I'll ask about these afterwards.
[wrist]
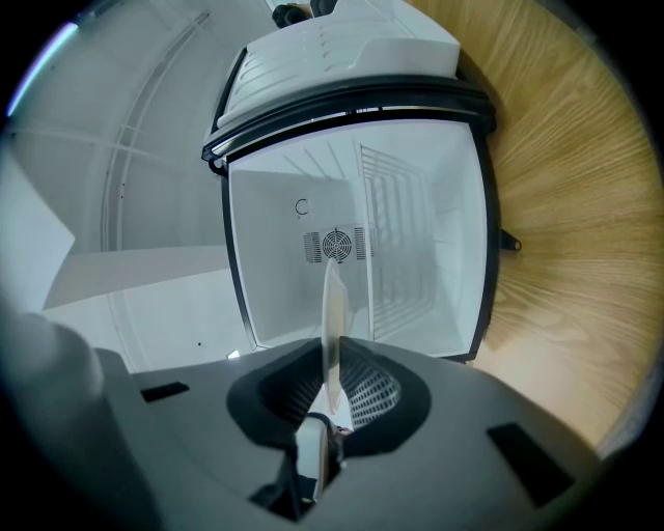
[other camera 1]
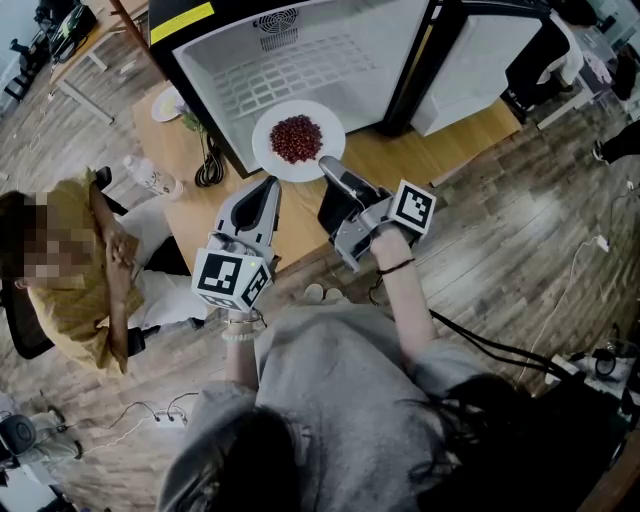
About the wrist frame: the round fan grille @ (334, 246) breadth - 3 inches
